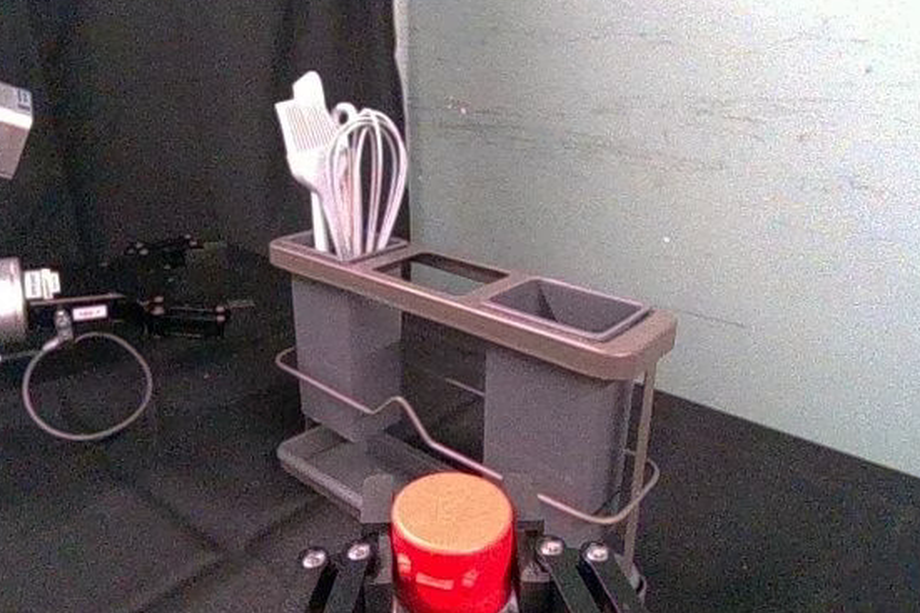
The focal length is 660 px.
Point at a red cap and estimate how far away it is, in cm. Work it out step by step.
Pixel: (449, 515)
Endpoints: (394, 550), (511, 550)
Apparent span = 511 - 394 = 117 px
True span ≈ 2.4 cm
Depth = focal length * true span / apparent span = 660 * 2.4 / 117 = 13.5 cm
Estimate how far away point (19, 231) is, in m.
0.81
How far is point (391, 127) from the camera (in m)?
0.37
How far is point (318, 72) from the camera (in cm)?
97.0
